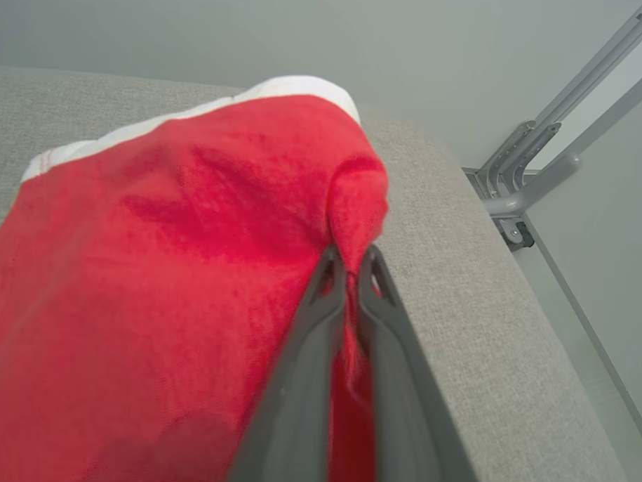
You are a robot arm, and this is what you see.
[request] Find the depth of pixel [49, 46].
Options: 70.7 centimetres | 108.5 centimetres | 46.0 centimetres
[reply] 46.0 centimetres
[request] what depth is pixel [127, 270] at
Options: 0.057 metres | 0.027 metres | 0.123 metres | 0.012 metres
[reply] 0.123 metres
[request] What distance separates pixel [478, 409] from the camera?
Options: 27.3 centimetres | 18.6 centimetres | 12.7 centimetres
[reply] 18.6 centimetres
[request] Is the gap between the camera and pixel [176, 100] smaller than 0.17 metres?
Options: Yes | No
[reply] No
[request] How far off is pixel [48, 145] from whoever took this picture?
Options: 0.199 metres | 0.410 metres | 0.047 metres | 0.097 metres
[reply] 0.199 metres
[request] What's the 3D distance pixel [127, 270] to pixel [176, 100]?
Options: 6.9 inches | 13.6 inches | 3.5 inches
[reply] 6.9 inches
